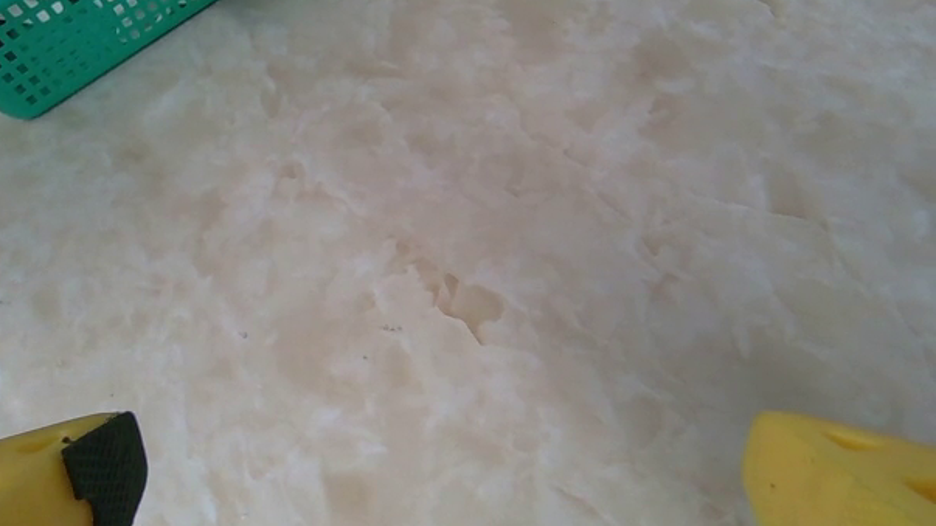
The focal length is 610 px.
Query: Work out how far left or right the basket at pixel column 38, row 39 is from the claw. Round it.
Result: 26 centimetres left
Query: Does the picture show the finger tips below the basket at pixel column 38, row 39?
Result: yes
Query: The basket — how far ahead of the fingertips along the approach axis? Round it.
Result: 34 centimetres
